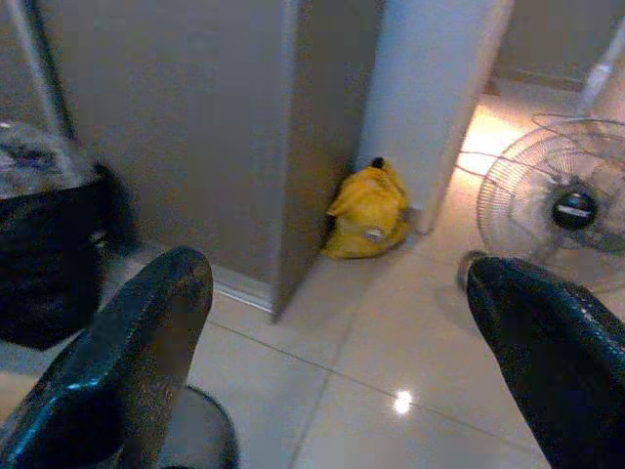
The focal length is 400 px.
**Can you see whether the surface at x=411, y=37 or the surface at x=369, y=133 is farther from the camera? Answer in a sentence.**
Between the surface at x=411, y=37 and the surface at x=369, y=133, the greater distance from the camera belongs to the surface at x=369, y=133.

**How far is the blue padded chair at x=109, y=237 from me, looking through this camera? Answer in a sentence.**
There isn't a blue padded chair in this view.

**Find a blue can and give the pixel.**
I can't find the blue can in this picture.

**Between the surface at x=375, y=181 and the surface at x=555, y=304, what's the distance? Answer in a sentence.**
The 3D distance between the surface at x=375, y=181 and the surface at x=555, y=304 comes to 104.2 centimetres.

